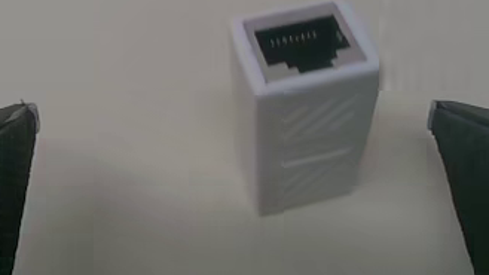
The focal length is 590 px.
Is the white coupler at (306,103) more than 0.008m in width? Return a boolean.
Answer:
true
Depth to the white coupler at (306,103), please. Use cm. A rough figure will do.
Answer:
9
